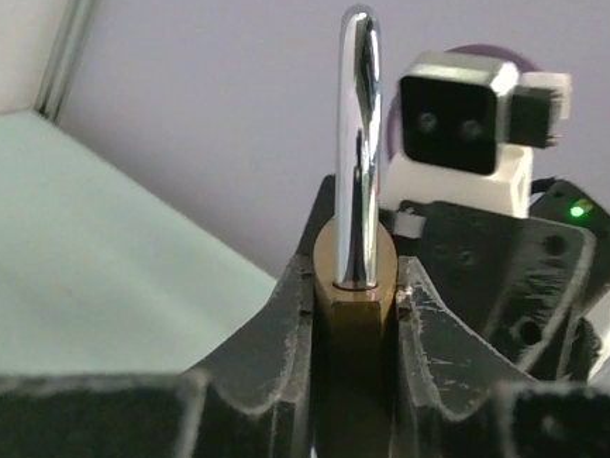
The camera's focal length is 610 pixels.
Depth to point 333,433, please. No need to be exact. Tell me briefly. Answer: Depth: 110 millimetres.
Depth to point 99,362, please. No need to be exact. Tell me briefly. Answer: Depth: 628 millimetres.
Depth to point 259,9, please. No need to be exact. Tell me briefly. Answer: Depth: 819 millimetres.
